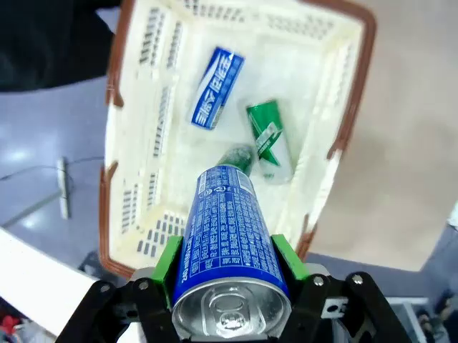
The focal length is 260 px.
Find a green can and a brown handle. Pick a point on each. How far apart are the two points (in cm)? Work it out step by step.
Green can: at (274, 155), depth ≈ 39.4 cm
Brown handle: at (118, 46), depth ≈ 23.3 cm
Gap across the image ≈ 21.4 cm
Depth gap = 39.4 - 23.3 = 16.1 cm
Total distance = sqrt(gap across the image^2 + depth gap^2) = sqrt(21.4^2 + 16.1^2) = 26.8 cm
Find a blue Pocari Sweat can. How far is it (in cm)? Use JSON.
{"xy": [231, 293], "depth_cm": 9.7}
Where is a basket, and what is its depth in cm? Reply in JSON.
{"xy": [305, 51], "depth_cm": 37.8}
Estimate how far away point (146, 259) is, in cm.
35.3
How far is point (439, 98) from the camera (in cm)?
35.0
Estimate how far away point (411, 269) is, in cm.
46.3
